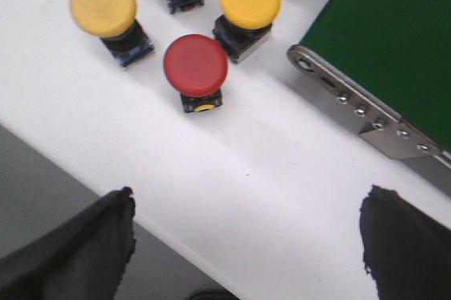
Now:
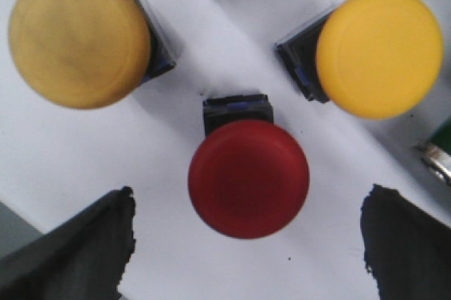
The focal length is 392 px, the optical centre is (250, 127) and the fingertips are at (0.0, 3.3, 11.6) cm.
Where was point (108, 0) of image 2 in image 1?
out of view
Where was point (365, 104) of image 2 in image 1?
[246, 19]
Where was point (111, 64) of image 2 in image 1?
[119, 10]
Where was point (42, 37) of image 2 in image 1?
[86, 2]
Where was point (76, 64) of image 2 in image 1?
[103, 12]
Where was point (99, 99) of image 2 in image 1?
[114, 27]
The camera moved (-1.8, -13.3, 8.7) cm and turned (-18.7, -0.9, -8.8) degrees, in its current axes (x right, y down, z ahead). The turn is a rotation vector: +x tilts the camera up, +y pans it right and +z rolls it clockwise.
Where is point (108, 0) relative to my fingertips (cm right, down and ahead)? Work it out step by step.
Same point in image 1: out of view, so can't triangulate
Depth by eye ~ 10.8 cm
Right of the camera = (x - centre x) * depth / focal length = (108 - 250) * 10.8 / 392 = -3.9 cm
Down from the camera = (y - centre y) * depth / focal length = (0 - 127) * 10.8 / 392 = -3.5 cm
From the fingertips = (right, down, depth) - fingertips = (-3.9, -3.5, 10.8) - (0.0, 3.3, 11.6) = (-3.9, -6.8, -0.8) cm
Would closing now pinch that exact spot? no
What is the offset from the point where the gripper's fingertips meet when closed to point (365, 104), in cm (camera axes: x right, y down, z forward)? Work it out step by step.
Same point in image 1: (246, 19)
Lens distortion: small
Without the rotation = (246, 19) rotated by (18.7, 0.9, 8.8) degrees = (282, -137)
Shift in y = -137 - 104 = -241 px
Pixels from centre = -137 - 127 = -264 px
Depth = (focal length * move down - pixels from centre * move ahead) / shift = (392 * (-13.3) - (-264) * 8.7) / (-241) = (-5213.6 - (-2296.8)) / (-241) = -2916.8 / (-241) = 12.1 cm
Right of the camera = (x - centre x) * depth / focal length = (365 - 250) * 12.1 / 392 = 3.5 cm
Down from the camera = (y - centre y) * depth / focal length = (104 - 127) * 12.1 / 392 = -0.7 cm
From the fingertips = (right, down, depth) - fingertips = (3.5, -0.7, 12.1) - (0.0, 3.3, 11.6) = (3.5, -4.0, 0.5) cm
Would closing now pinch that exact spot? no
